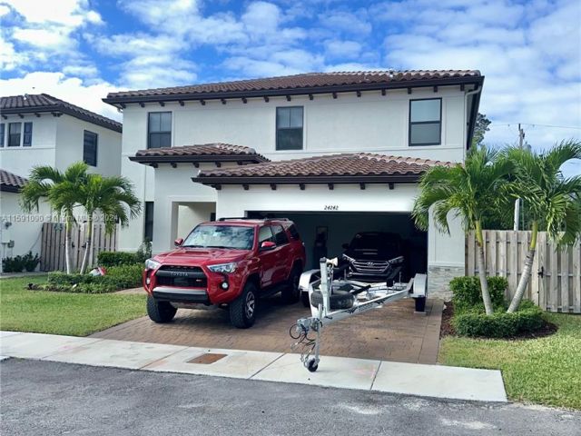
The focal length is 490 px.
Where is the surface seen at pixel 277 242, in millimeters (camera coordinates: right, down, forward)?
(-309, 565, 11602)

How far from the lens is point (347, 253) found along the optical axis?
13984 mm

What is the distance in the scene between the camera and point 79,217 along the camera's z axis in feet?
63.5

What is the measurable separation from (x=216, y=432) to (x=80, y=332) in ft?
17.5

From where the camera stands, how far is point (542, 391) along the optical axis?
19.6ft

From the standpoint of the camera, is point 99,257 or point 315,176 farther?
point 99,257

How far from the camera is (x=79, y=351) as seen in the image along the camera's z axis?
7914 millimetres

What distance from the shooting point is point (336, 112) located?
17.7 metres

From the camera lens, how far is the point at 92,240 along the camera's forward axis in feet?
55.4

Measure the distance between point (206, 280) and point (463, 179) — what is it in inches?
206

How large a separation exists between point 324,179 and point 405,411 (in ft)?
28.4

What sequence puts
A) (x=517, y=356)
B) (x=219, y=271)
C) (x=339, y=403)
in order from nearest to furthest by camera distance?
(x=339, y=403)
(x=517, y=356)
(x=219, y=271)

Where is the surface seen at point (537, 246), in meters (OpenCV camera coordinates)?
(5.83, 0.67, 11.62)

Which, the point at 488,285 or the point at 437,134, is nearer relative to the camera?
the point at 488,285

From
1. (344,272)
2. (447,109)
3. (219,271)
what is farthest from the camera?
(447,109)

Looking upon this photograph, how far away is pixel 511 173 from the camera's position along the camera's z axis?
31.8ft

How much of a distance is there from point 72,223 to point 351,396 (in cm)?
1299

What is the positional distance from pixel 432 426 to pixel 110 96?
1816 cm

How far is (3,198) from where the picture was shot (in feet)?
61.8

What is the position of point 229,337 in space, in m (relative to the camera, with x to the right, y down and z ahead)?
(-1.12, 2.18, 9.02)

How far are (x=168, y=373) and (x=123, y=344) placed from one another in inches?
78.0

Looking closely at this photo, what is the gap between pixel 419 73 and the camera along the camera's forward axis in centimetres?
1730

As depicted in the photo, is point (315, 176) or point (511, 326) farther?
point (315, 176)
